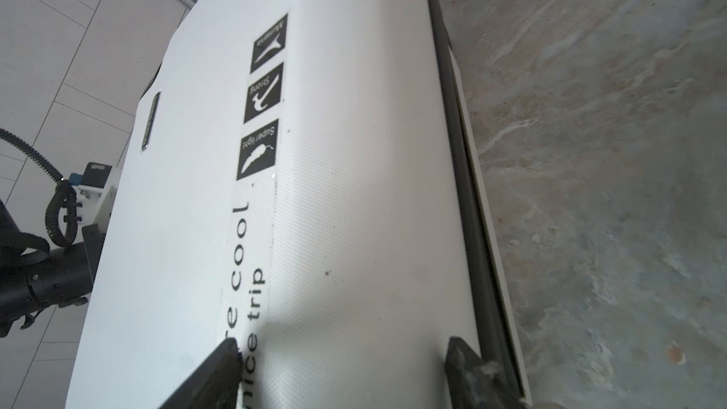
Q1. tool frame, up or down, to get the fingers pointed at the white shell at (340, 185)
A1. up

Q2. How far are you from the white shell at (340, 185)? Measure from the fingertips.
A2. 0.053m

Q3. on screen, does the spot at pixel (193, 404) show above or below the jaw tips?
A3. below

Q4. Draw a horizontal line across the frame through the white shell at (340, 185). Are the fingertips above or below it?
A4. below

